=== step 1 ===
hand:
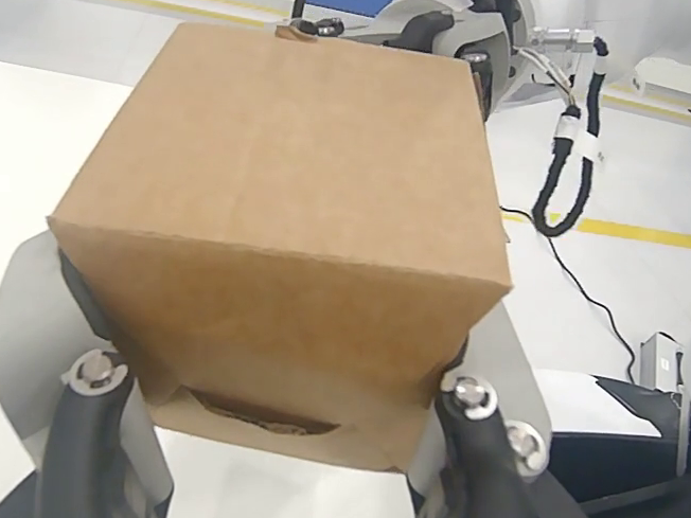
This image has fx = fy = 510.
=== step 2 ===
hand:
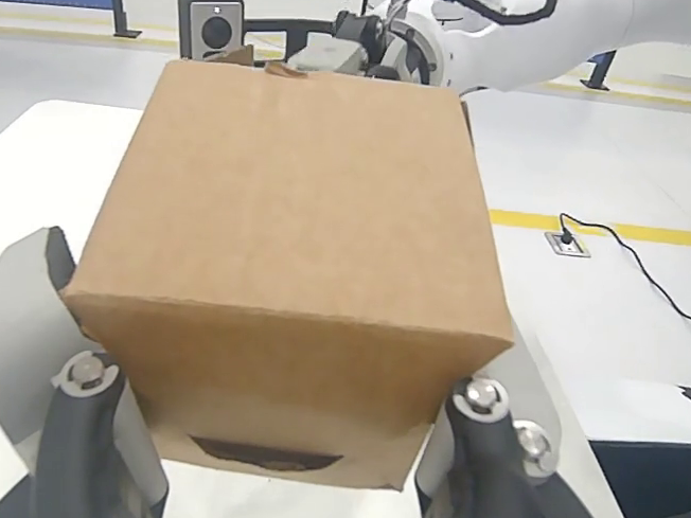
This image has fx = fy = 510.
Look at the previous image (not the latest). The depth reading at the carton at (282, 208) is 8.7 cm.
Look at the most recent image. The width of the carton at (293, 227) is 7.3 cm.
